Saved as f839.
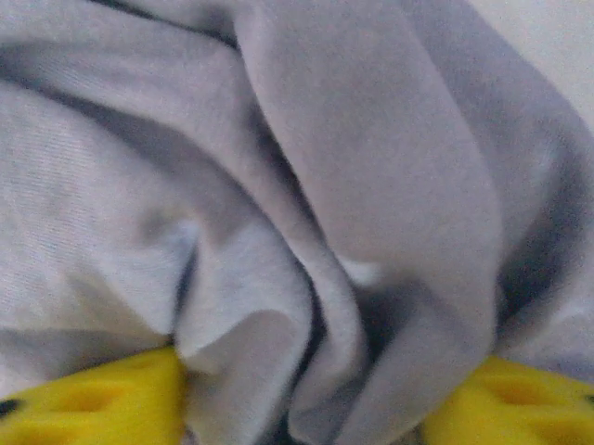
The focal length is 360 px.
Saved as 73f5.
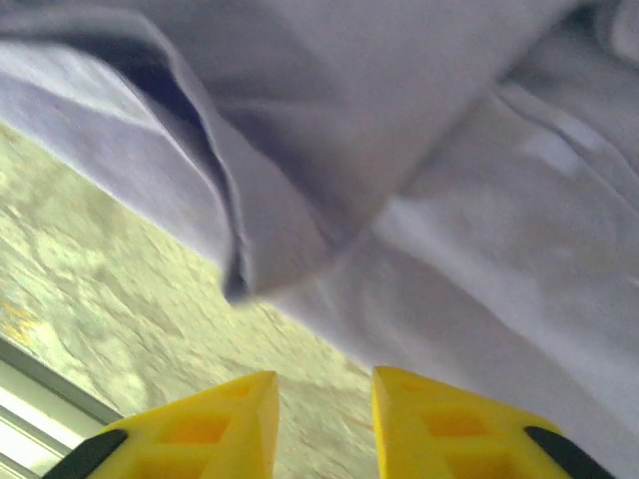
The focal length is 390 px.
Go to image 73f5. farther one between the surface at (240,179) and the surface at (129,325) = the surface at (129,325)
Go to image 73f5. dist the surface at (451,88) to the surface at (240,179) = 5.5 cm
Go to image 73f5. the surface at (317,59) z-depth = 9.7 cm
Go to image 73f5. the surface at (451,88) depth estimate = 9.3 cm
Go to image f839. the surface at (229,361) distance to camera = 7.5 cm
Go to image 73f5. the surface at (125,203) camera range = 11.7 cm
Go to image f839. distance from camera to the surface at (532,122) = 8.1 cm
